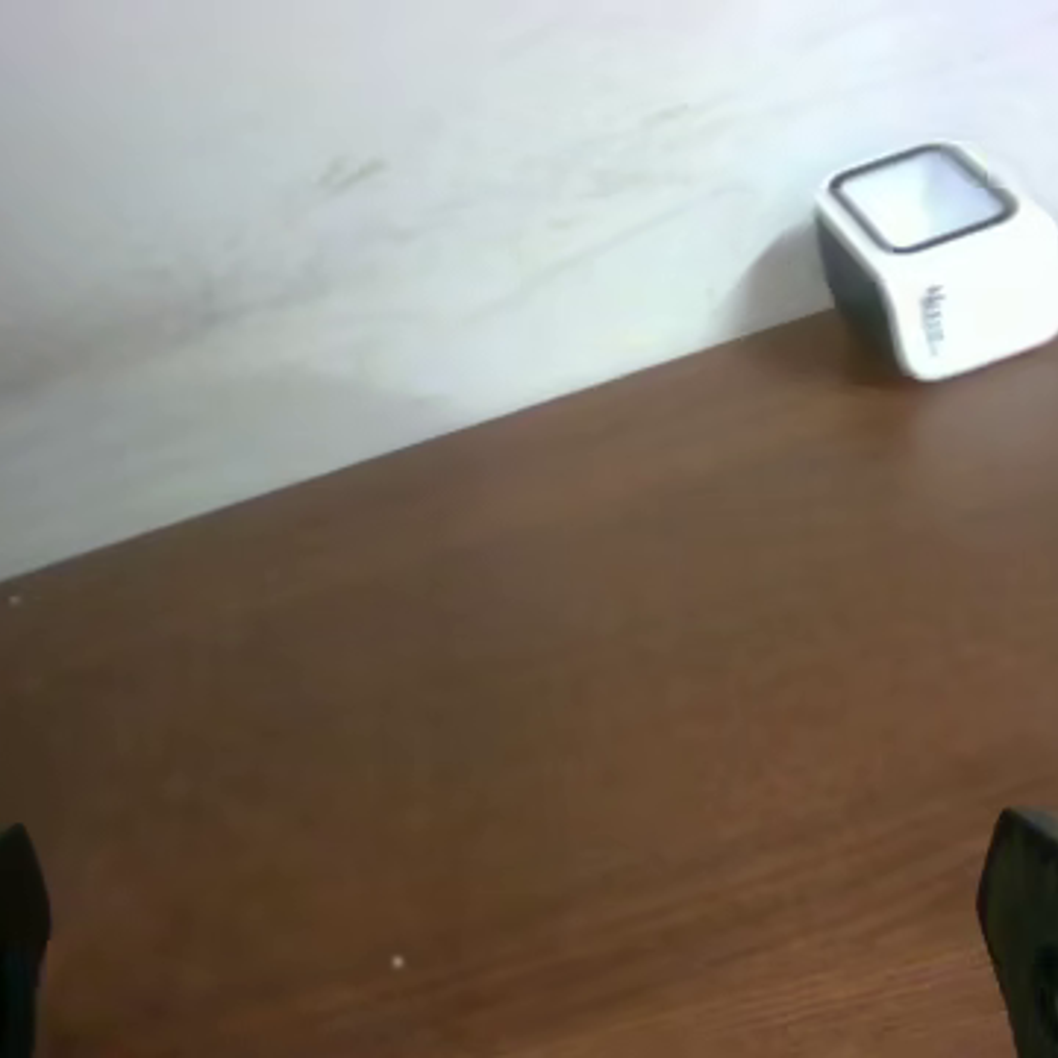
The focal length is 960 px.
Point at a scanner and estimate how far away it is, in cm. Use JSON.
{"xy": [944, 260], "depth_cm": 47.1}
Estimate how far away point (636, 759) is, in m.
0.340
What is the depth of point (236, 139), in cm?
54.2
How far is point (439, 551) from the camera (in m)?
0.509
